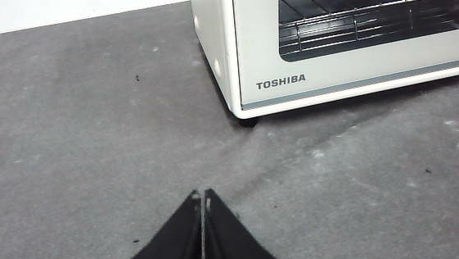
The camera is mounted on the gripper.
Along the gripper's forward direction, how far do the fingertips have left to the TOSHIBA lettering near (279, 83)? Around 18.1 centimeters
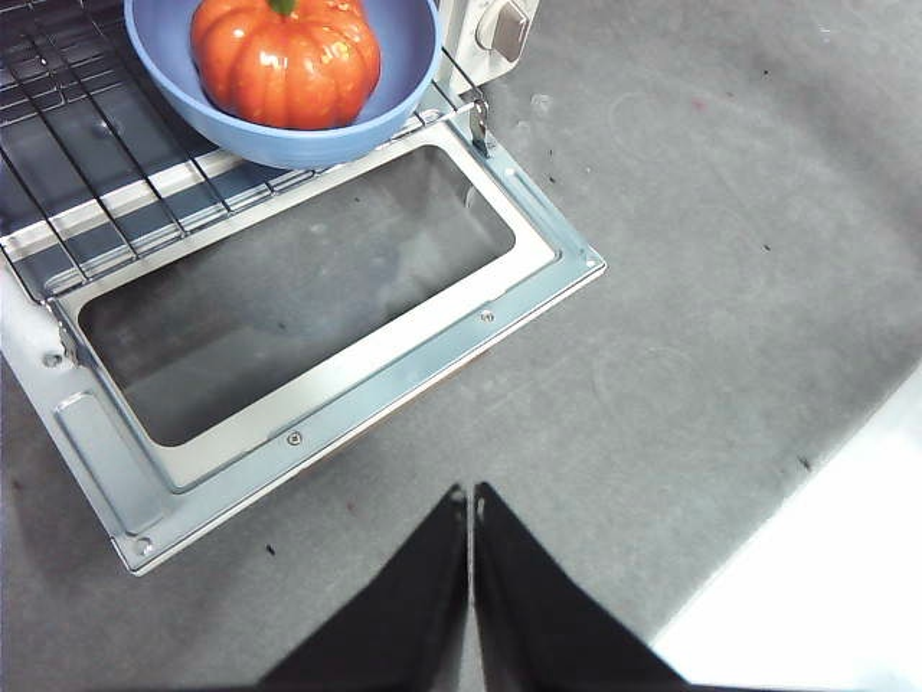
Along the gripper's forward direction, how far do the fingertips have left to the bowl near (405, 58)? Around 25.1 centimeters
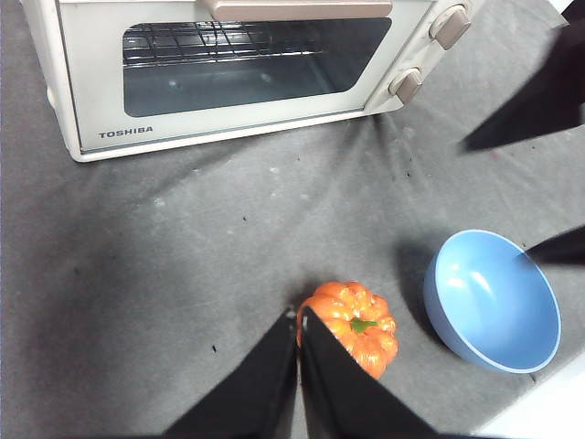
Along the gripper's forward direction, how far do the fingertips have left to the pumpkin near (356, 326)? Around 15.3 centimeters
